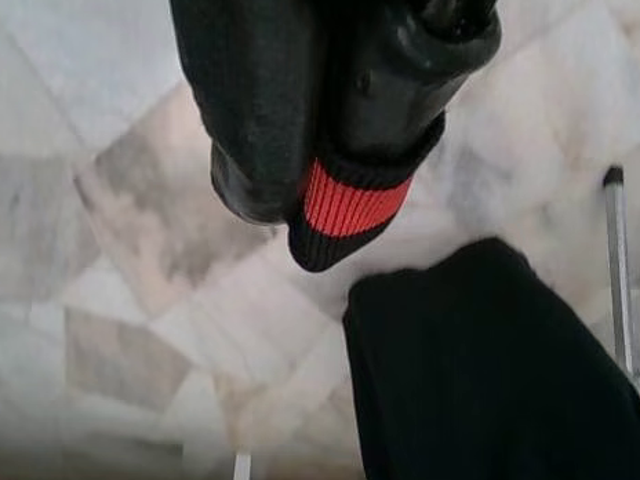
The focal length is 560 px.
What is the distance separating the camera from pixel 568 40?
87.4 centimetres

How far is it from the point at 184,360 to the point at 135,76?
1.508 feet

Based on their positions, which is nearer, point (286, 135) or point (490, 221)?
point (286, 135)

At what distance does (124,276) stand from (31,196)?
227 mm

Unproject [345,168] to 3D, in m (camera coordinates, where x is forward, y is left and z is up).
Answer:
(0.069, -0.003, 0.009)

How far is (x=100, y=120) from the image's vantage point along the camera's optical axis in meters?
0.86

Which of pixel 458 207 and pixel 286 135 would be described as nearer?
pixel 286 135

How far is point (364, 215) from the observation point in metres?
0.08

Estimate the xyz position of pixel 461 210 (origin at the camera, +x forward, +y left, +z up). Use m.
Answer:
(0.969, -0.242, 0.052)

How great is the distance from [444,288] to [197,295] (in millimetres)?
383

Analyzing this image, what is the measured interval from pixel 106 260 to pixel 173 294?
124mm

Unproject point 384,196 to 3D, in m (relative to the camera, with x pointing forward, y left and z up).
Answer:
(0.073, -0.008, 0.006)

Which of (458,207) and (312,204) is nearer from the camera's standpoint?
(312,204)

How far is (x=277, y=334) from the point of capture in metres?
0.91

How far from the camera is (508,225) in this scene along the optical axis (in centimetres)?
96.1

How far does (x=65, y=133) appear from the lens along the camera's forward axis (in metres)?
0.87

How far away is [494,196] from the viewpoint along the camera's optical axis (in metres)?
0.99

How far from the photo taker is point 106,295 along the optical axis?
87.7 centimetres

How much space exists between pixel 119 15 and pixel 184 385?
591mm

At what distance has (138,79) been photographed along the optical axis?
0.83 meters

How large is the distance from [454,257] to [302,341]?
0.910 feet
